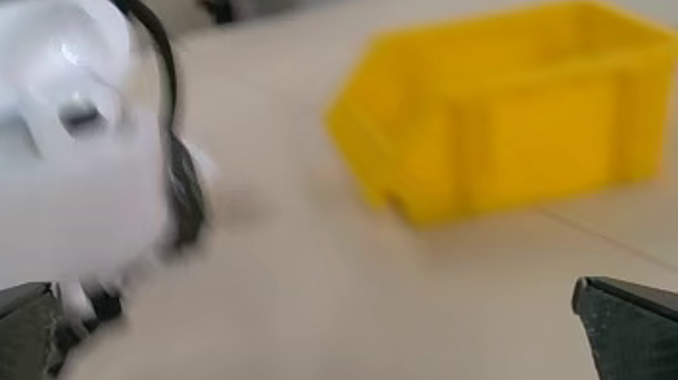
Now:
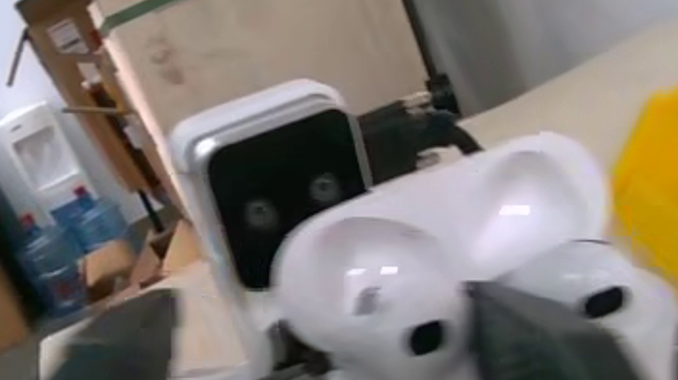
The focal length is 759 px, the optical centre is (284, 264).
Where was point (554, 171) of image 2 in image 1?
moved
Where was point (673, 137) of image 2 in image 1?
[388, 70]
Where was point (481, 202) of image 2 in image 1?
moved
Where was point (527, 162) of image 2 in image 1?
moved
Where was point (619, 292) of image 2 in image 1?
moved
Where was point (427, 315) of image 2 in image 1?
moved
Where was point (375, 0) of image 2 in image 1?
out of view
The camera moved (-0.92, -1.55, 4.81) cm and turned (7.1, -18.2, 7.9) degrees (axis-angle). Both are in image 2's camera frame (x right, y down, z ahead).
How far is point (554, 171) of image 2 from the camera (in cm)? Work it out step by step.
Same point in image 1: it moved, so can't triangulate
Depth ≈ 11.2 cm
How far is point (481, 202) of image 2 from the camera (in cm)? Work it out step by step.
Same point in image 1: it moved, so can't triangulate
Depth ≈ 11.2 cm
